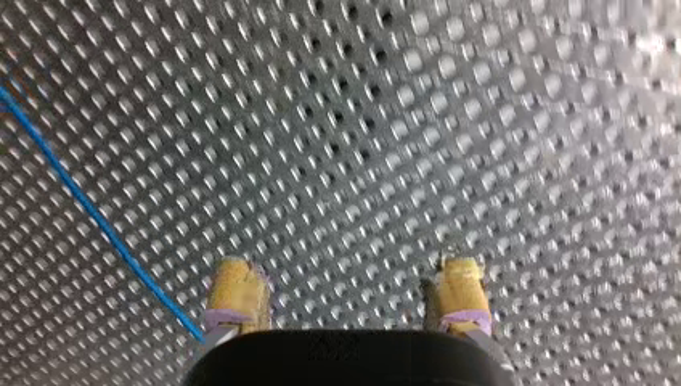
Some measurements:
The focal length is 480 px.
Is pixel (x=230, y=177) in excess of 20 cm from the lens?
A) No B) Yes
B) Yes

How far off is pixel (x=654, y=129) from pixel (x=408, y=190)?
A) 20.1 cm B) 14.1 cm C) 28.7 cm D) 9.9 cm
B) 14.1 cm

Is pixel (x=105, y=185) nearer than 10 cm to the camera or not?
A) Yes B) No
B) No

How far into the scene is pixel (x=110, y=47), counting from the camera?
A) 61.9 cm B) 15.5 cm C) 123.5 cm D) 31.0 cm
D) 31.0 cm

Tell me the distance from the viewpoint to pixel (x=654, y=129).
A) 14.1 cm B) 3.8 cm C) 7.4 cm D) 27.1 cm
D) 27.1 cm

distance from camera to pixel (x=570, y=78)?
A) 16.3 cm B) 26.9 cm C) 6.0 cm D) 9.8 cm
B) 26.9 cm

